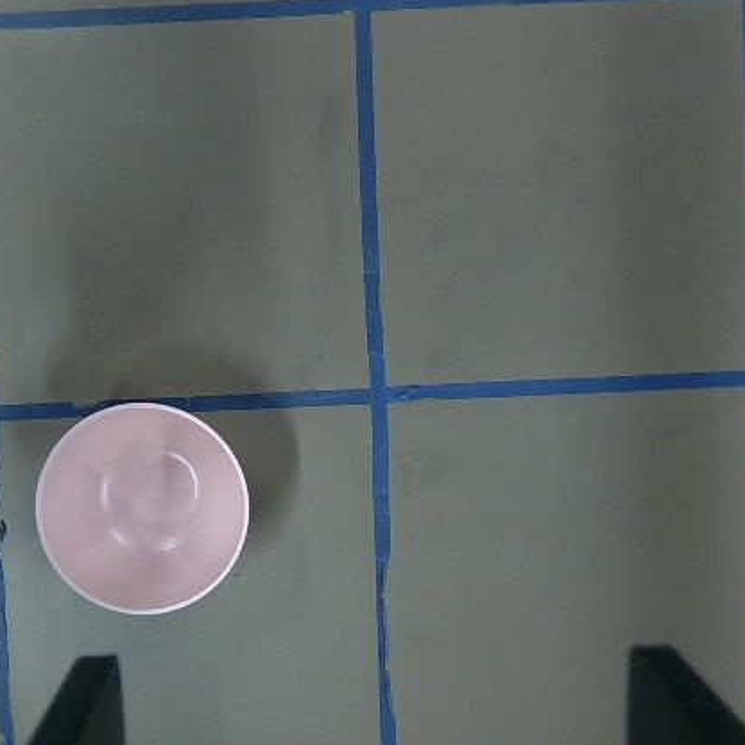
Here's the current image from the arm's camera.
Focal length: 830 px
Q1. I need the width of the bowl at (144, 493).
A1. approximately 0.117 metres

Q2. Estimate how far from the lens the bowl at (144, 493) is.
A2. approximately 0.518 metres

